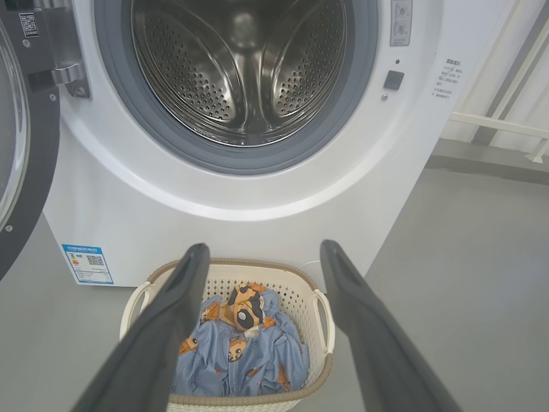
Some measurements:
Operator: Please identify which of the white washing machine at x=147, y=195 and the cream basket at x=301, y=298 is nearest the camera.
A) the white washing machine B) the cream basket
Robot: A)
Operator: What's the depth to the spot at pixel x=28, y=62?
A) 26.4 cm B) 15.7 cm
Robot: A)
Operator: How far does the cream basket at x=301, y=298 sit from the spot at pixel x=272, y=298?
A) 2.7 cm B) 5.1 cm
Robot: B)
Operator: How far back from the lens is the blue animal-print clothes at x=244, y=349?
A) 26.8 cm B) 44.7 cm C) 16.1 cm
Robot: B)
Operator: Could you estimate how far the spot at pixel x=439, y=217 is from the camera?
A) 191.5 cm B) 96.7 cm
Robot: B)
